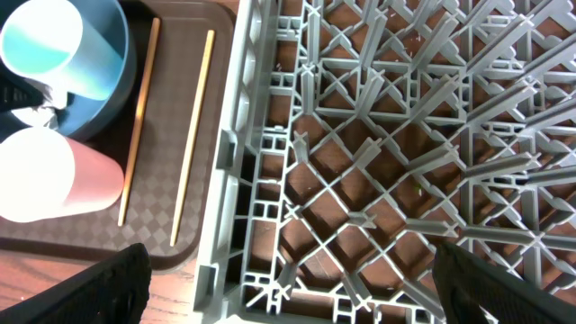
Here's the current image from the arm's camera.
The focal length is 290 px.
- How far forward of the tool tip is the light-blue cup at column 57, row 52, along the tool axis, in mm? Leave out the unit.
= 227
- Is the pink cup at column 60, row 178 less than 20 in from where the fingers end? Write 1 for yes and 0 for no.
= 1
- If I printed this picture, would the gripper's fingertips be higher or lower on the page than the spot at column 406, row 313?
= higher
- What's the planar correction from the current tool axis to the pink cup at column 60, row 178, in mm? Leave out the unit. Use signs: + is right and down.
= (-177, 36)
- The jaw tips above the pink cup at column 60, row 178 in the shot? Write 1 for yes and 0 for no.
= 0
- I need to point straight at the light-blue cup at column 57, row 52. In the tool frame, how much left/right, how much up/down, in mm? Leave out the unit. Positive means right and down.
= (-224, -50)
